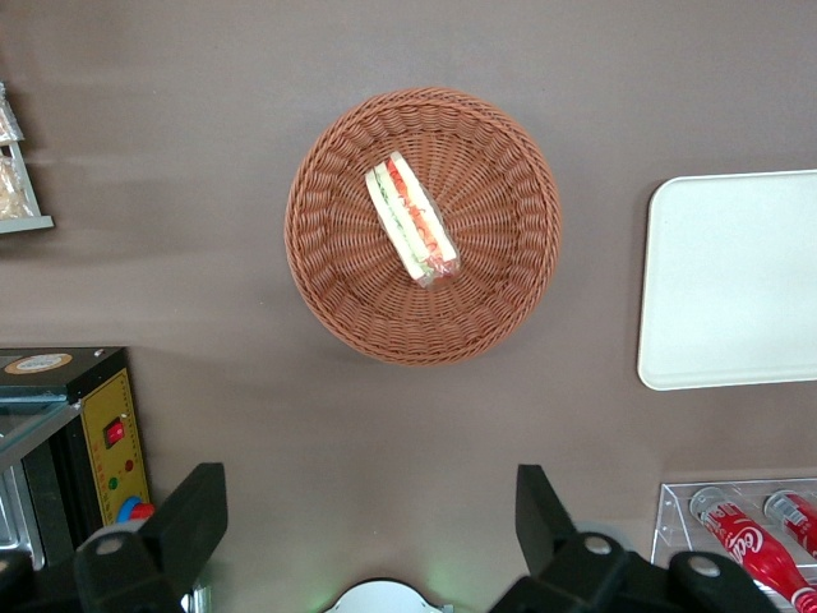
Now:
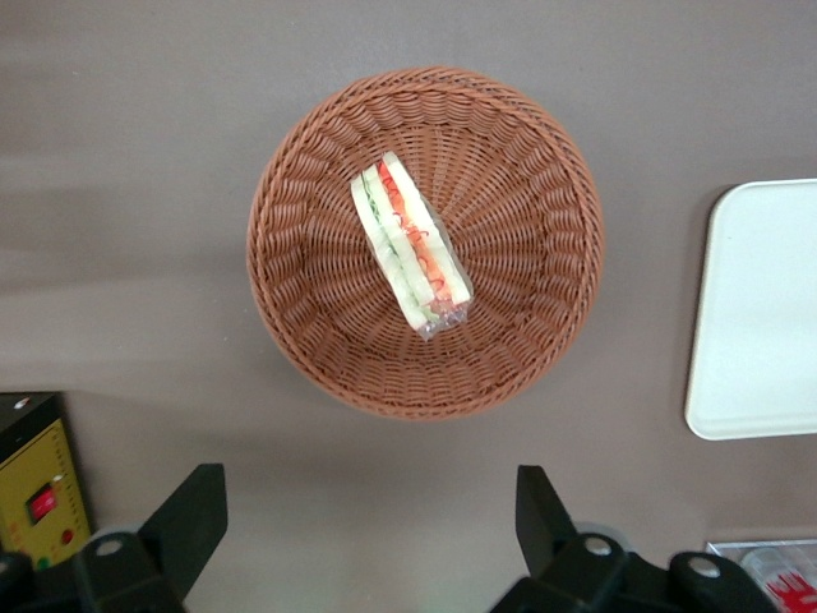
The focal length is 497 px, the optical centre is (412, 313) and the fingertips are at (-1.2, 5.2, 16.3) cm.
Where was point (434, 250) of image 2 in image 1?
[430, 222]
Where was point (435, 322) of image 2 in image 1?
[431, 273]
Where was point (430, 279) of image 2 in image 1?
[426, 243]
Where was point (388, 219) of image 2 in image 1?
[394, 201]
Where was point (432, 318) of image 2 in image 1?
[428, 271]
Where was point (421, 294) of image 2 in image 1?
[420, 253]
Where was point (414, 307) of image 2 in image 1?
[414, 263]
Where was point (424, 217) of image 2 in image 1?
[422, 199]
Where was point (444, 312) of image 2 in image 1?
[437, 266]
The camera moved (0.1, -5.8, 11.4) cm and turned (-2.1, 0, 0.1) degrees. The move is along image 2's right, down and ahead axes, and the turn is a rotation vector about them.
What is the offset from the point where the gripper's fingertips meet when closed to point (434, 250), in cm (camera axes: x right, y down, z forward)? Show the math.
In image 1: (430, 222)
Lens distortion: small
Without the rotation = (430, 222) rotated by (2.1, 0, -0.1) degrees = (430, 203)
Parallax in y = 203 − 250 = -47 px
Pixels from centre = 203 − 313 = -110 px
Depth = (focal length × move down − pixels from centre × move ahead) / parallax = (497 × (-5.8) − (-110) × 11.4) / (-47) = (-2882.6 − (-1254)) / (-47) = -1628.6 / (-47) = 34.7 cm
Right of the camera = (x − centre x) × depth / focal length = (434 − 412) × 34.7 / 497 = 1.5 cm
Down from the camera = (y − centre y) × depth / focal length = (250 − 313) × 34.7 / 497 = -4.4 cm
From the fingertips = (right, down, depth) − fingertips = (1.5, -4.4, 34.7) − (-1.2, 5.2, 16.3) = (2.7, -9.6, 18.4) cm
Between the fingers? no
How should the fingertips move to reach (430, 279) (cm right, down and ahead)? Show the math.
In image 1: (426, 243)
Lens distortion: small
Without the rotation = (426, 243) rotated by (2.1, 0, -0.1) degrees = (426, 224)
Parallax in y = 224 − 279 = -55 px
Pixels from centre = 224 − 313 = -89 px
Depth = (focal length × move down − pixels from centre × move ahead) / parallax = (497 × (-5.8) − (-89) × 11.4) / (-55) = (-2882.6 − (-1014.6)) / (-55) = -1868 / (-55) = 34.0 cm
Right of the camera = (x − centre x) × depth / focal length = (430 − 412) × 34.0 / 497 = 1.2 cm
Down from the camera = (y − centre y) × depth / focal length = (279 − 313) × 34.0 / 497 = -2.3 cm
From the fingertips = (right, down, depth) − fingertips = (1.2, -2.3, 34.0) − (-1.2, 5.2, 16.3) = (2.4, -7.5, 17.7) cm
Between the fingers? no
